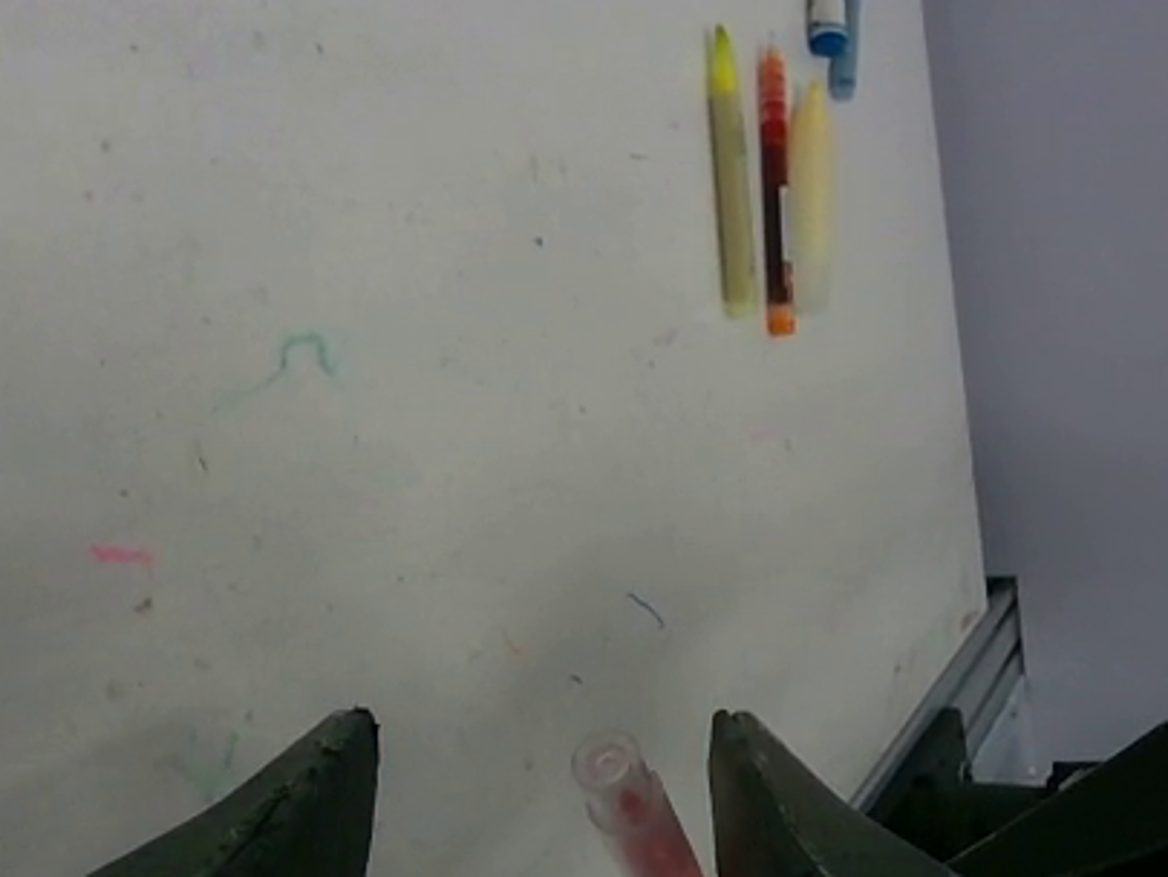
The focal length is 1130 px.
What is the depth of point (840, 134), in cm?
53.0
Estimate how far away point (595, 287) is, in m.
0.334
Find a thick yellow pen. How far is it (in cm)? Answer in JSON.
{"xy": [722, 70], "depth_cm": 40.7}
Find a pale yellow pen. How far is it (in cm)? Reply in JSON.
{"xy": [811, 134], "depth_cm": 46.7}
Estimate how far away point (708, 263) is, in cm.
40.1
